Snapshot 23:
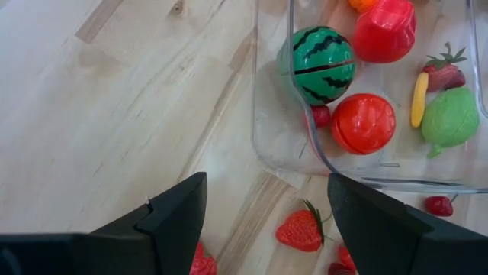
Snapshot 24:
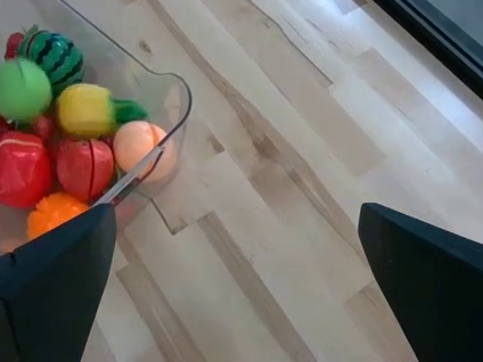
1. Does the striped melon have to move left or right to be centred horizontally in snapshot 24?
right
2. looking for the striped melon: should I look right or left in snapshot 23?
right
